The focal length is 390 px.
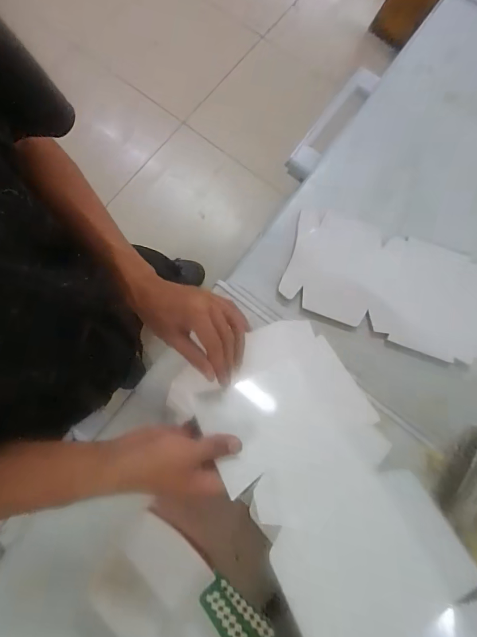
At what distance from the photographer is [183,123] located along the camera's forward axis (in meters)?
1.612

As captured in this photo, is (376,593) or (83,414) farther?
(83,414)

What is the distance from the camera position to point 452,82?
0.737 meters

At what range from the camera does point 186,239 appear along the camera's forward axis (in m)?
1.603

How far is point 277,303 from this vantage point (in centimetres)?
64.1

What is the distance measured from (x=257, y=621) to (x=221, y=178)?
1429 mm

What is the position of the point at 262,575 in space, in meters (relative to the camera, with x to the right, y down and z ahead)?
(0.021, 0.313, 0.571)

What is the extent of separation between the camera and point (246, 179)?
1586 millimetres

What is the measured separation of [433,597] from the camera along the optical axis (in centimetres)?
40.7

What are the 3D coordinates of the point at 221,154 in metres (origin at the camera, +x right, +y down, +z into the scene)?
(-0.078, -0.728, 1.615)

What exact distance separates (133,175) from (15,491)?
4.753 feet

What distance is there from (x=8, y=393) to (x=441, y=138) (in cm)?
79.1

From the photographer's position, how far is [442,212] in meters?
0.714

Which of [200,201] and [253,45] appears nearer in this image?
[200,201]

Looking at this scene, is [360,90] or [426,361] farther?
[360,90]

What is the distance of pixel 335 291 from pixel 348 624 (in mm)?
404

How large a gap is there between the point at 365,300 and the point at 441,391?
166mm

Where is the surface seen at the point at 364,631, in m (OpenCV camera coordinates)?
(0.097, 0.249, 0.394)

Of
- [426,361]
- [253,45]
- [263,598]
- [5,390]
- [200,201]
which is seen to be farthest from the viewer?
[253,45]

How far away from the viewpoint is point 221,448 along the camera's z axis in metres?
0.417

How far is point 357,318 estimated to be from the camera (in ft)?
2.166

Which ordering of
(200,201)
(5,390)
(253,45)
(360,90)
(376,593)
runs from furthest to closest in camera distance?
(253,45) > (200,201) > (360,90) > (376,593) > (5,390)

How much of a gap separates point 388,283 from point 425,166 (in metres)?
0.234
